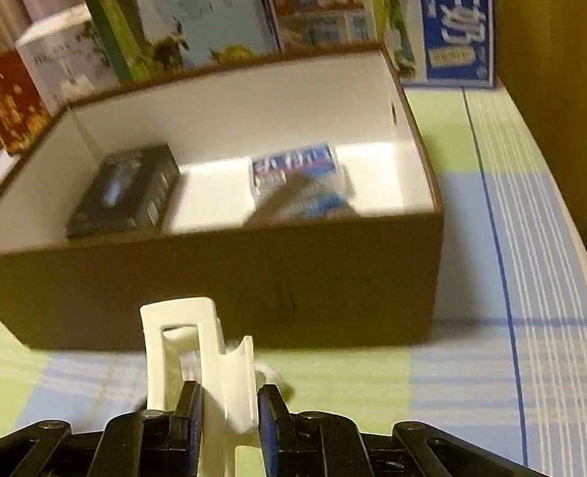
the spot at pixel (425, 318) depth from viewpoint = 11.1 inches.
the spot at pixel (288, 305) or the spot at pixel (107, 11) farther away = The spot at pixel (107, 11).
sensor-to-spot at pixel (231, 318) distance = 11.5 inches.
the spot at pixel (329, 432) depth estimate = 3.3 inches.
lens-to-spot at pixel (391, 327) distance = 11.3 inches.
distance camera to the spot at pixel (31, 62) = 21.1 inches.
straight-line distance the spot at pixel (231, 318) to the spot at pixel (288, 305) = 1.6 inches.
